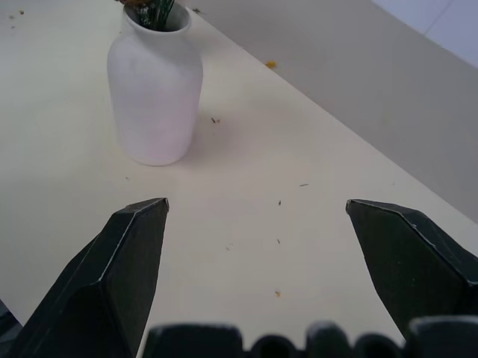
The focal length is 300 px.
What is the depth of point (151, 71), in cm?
21.6
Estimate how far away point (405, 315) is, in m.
0.073
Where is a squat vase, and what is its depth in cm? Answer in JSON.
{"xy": [155, 89], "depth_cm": 22.6}
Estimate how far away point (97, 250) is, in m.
0.064
